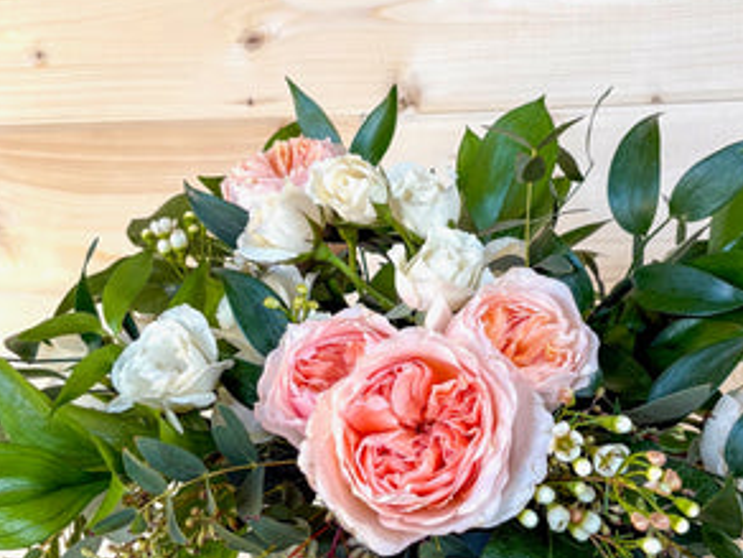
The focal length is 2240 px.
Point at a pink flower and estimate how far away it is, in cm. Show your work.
Location: (426, 442)
Edges: (304, 472), (548, 411)
Apparent span = √((548 − 304)² + (472 − 411)²) = 252 px
Physical span ≈ 10.2 cm
Distance from the camera = focal length × physical span ÷ apparent span = 2240 × 10.2 ÷ 252 = 90.7 cm
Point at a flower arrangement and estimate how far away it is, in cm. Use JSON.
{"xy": [428, 459], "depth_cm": 89.9}
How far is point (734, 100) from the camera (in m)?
1.348
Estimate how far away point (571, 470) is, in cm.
95.3
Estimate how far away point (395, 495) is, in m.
0.898
